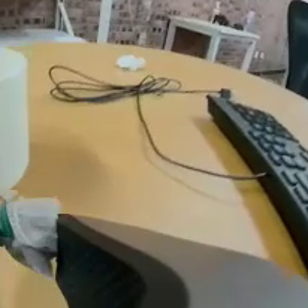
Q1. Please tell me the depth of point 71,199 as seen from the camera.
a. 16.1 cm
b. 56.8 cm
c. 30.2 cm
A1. a

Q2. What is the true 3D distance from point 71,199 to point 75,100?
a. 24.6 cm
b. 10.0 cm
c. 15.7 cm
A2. c

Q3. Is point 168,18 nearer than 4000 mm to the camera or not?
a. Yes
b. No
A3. a

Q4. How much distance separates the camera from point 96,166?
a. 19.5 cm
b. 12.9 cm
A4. a

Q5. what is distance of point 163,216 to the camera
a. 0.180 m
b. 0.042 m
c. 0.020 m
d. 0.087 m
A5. a

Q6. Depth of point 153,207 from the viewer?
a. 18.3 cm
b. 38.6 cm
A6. a

